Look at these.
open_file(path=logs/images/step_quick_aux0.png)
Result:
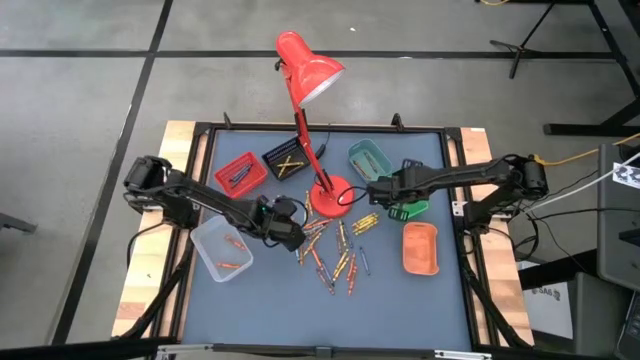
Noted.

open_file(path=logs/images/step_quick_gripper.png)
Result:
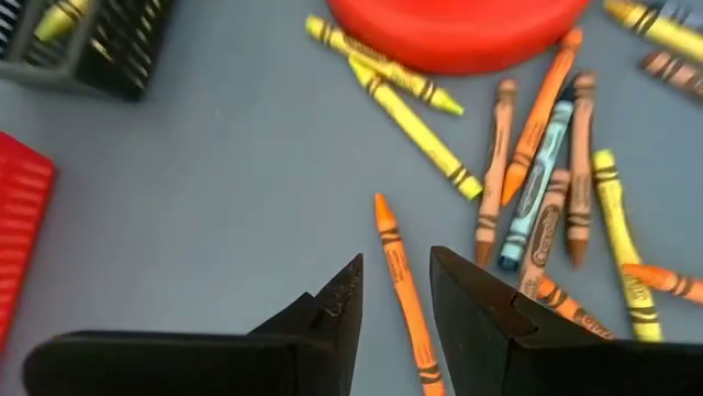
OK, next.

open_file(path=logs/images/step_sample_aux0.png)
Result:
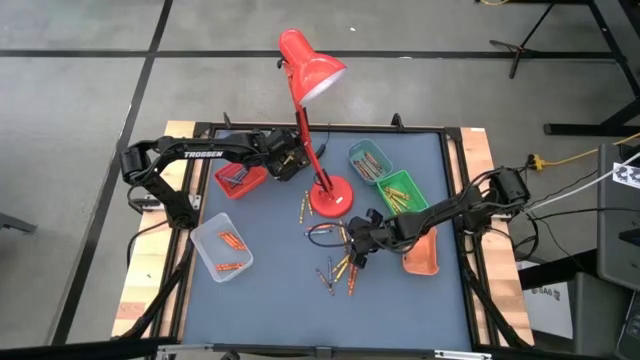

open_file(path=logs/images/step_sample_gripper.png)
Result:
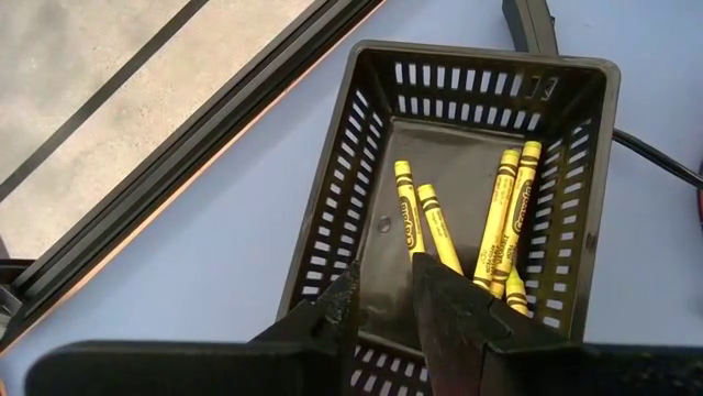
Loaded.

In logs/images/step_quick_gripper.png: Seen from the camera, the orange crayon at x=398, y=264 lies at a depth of 157mm.
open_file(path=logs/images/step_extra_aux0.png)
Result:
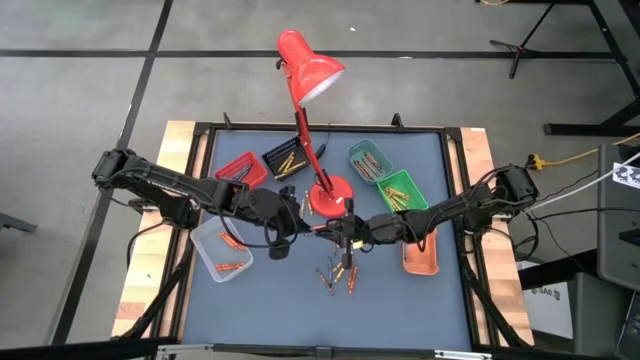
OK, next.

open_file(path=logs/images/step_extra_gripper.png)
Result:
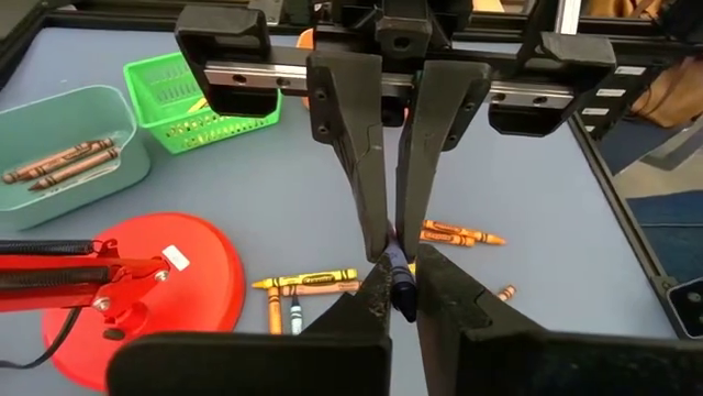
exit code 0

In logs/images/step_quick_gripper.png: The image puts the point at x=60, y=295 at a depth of 175mm.
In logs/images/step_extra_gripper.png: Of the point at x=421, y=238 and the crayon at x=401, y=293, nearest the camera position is the crayon at x=401, y=293.
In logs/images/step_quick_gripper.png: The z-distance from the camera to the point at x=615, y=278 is 154mm.
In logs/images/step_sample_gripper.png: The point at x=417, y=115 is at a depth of 200mm.
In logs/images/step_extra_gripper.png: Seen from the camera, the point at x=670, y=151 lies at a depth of 1085mm.
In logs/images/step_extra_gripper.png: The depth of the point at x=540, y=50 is 146mm.
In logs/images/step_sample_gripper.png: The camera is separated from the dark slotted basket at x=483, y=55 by 152mm.
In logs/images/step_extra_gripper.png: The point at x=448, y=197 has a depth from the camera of 378mm.
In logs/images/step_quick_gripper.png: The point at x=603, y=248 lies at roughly 157mm from the camera.
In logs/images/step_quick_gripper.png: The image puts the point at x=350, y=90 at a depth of 180mm.
